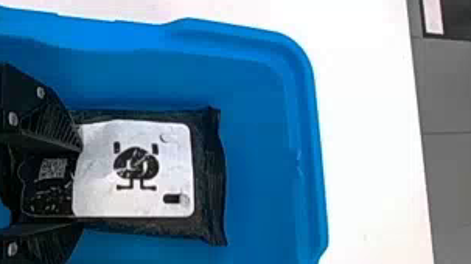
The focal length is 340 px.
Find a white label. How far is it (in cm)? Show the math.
Position in the image: (132, 182)
Edges: (133, 121), (133, 216)
Apparent size = 216 - 121 = 95 px
True size ~ 5.5 cm
Distance from the camera = focal length * true size / apparent size = 340 * 5.5 / 95 = 19.7 cm
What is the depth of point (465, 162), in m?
1.434
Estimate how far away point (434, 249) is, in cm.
135.2
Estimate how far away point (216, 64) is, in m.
0.182
